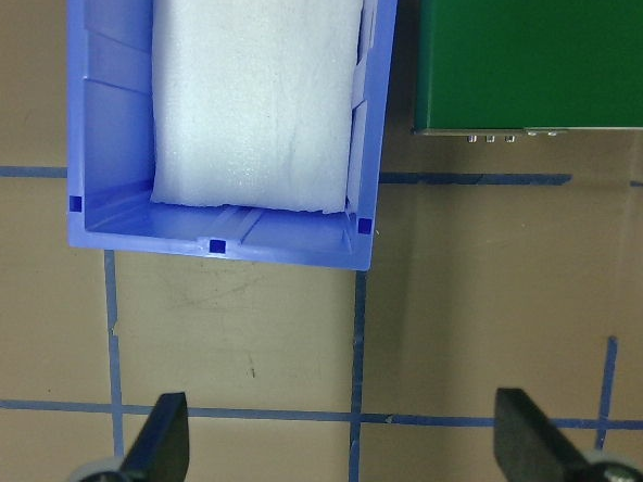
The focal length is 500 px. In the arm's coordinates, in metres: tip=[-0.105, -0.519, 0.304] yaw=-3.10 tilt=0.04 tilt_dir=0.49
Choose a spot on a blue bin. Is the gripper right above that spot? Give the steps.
Blue bin: at (113, 215)
Going straight down, the gripper lands at: (326, 241)
Error right in the picture ~ -0.156 m
Error up in the picture ~ 0.039 m
Picture right, in the arm's axes = (cos(yaw), sin(yaw)) = (cos(-3.10), sin(-3.10)) = (-0.999, -0.042)
Picture up, in the arm's axes = (-sin(yaw), cos(yaw)) = (0.042, -0.999)
Move = error right * picture right + error up * picture up = -0.156 * (-0.999, -0.042) + 0.039 * (0.042, -0.999) = (0.157, -0.032) m
Target = tip + move = (-0.105, -0.519) + (0.157, -0.032) = (0.052, -0.551) m
Length of the move = sqrt(0.157**2 + (-0.032)**2) = 0.160 m
Lined up (within 0.02 m)? 0.160 >= 0.02, so no
